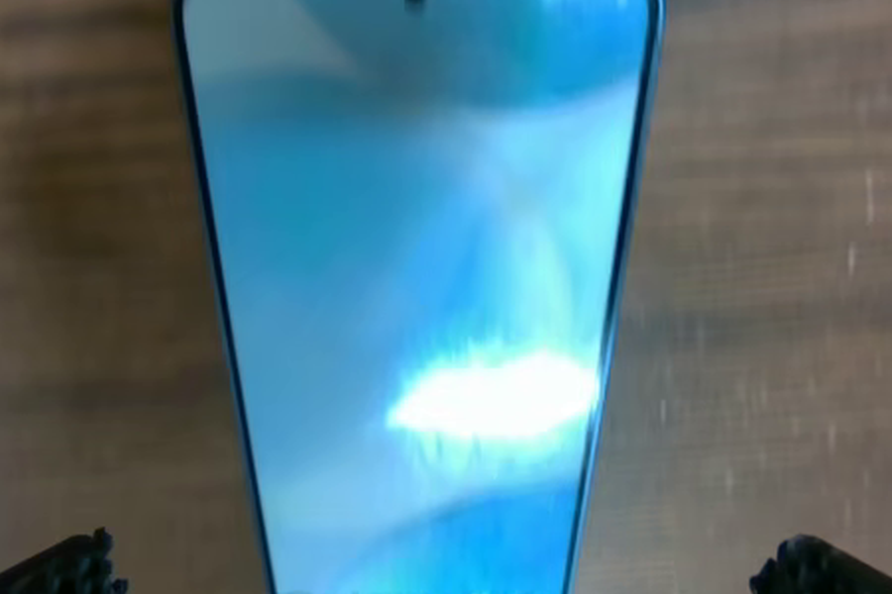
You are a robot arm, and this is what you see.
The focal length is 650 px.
Query: Tell the distance of the fingers tips to the phone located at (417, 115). In cm, please.
Result: 7.5 centimetres
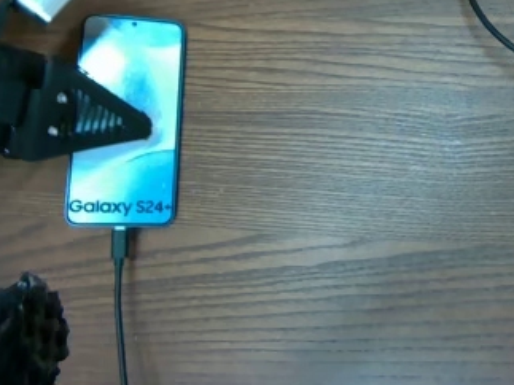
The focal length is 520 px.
Query: Tell the distance of the fingers tips to the phone. In cm, please.
Result: 32.6 centimetres
